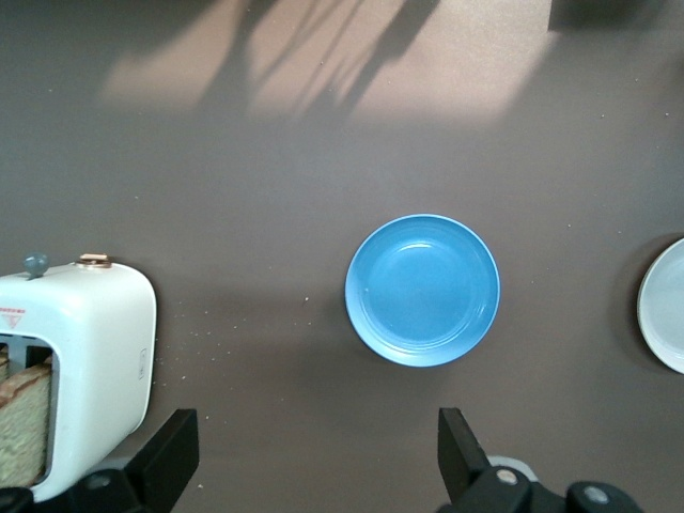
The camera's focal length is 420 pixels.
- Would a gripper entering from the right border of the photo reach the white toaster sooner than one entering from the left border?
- no
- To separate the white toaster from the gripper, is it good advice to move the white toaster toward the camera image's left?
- yes
